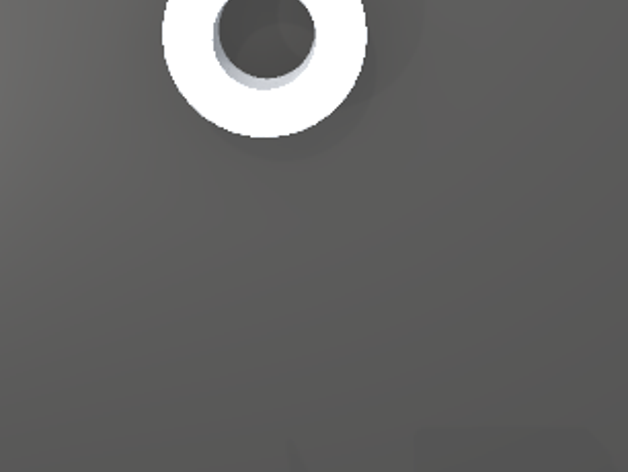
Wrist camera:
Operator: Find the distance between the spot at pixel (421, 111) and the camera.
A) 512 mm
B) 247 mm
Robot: B
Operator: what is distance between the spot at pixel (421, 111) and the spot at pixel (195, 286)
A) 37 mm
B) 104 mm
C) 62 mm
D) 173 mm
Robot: B
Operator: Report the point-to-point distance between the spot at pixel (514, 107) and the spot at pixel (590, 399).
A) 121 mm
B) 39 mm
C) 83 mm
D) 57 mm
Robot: A
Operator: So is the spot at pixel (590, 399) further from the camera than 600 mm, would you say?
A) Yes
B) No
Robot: B
